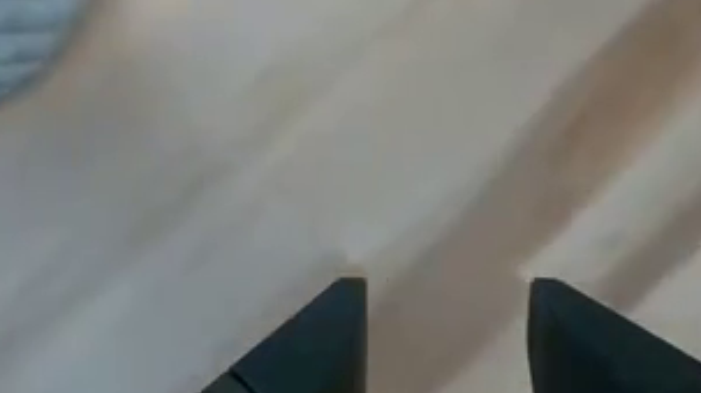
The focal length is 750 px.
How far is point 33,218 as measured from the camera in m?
0.314

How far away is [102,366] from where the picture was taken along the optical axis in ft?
0.998

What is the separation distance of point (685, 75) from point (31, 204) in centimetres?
28.0

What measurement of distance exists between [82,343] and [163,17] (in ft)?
0.457

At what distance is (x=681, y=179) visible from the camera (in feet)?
1.004

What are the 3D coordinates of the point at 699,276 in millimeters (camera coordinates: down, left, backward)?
(33, -144, -300)

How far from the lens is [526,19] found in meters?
0.318

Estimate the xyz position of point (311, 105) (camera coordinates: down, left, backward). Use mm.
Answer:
(-39, 16, -316)

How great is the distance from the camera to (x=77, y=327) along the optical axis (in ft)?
1.006

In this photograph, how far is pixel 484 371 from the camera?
0.979 ft

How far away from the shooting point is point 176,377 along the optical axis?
0.302 meters

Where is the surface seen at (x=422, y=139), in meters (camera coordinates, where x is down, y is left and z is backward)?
(-0.024, -0.030, -0.313)

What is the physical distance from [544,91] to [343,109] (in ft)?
0.281

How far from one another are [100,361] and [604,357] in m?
0.264

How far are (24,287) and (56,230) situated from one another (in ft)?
0.086

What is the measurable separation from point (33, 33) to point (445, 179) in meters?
0.171

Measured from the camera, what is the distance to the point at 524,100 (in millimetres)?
313

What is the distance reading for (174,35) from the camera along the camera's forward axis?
323 mm
